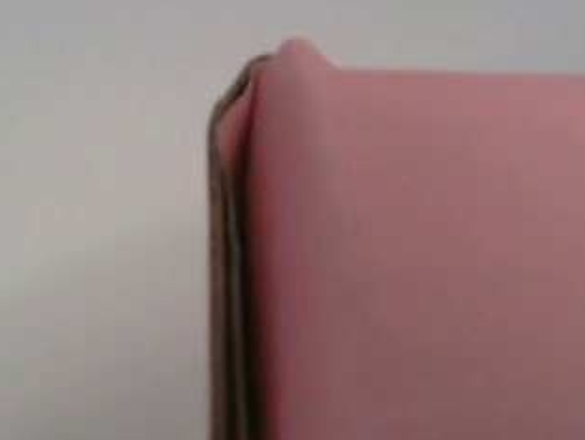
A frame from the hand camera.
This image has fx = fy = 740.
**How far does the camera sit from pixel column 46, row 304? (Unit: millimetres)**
Approx. 274 mm

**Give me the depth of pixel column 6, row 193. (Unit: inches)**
Approx. 12.4 in

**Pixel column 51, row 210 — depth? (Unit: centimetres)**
Approx. 31.0 cm

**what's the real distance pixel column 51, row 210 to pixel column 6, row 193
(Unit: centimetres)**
Approx. 2.3 cm

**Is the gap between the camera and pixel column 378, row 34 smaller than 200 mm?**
No

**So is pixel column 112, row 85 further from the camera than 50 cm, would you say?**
No

